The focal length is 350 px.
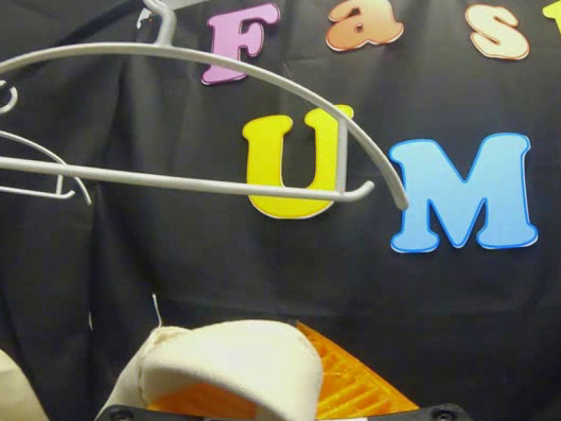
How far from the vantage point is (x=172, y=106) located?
1016 millimetres

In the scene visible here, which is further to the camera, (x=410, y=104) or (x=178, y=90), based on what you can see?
(x=178, y=90)

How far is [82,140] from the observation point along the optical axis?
0.937m

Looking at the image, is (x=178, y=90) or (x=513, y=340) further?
(x=178, y=90)

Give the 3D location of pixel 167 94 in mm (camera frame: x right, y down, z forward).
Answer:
(-383, -432, 1030)

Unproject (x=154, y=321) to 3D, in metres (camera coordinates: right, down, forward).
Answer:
(-0.350, 0.361, 0.862)

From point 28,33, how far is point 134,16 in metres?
0.522

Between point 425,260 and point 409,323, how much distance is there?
6.78 inches

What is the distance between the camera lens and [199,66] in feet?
3.335

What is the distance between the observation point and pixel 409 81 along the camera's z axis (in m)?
0.775

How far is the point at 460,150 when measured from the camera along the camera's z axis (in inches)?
27.92

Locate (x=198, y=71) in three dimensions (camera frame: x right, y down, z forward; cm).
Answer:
(-27.4, -51.7, 101.4)

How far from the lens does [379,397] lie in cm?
8.9

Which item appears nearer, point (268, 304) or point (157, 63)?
point (268, 304)

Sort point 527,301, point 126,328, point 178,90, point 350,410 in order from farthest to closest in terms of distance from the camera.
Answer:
point 178,90
point 126,328
point 527,301
point 350,410

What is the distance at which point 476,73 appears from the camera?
70.7 cm

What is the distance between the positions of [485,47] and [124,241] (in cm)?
121.2

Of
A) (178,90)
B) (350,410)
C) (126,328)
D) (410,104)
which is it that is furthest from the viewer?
(178,90)

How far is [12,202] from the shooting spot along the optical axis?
0.739 meters

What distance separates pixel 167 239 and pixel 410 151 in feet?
2.264

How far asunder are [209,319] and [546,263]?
842 mm

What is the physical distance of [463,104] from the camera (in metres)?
0.715

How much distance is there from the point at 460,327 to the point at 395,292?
0.191m
